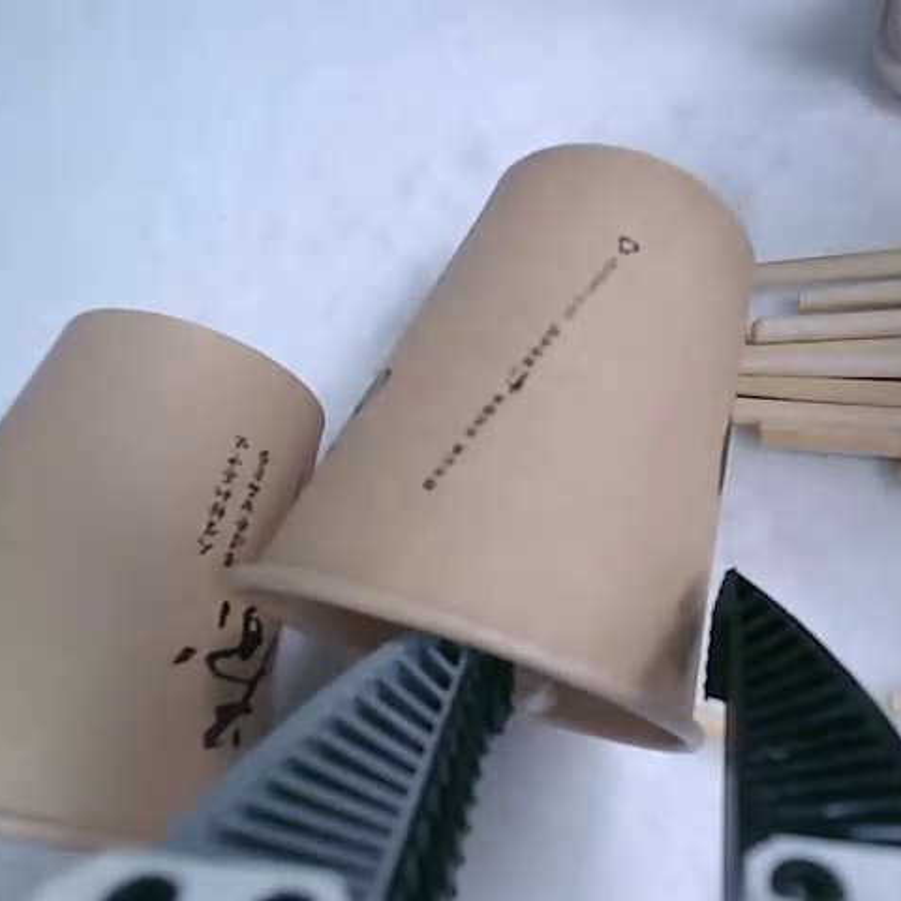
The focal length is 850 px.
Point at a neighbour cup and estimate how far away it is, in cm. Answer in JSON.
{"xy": [128, 545], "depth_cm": 12.1}
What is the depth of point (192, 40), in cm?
21.1
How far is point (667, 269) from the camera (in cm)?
11.7
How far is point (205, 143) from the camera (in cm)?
20.2
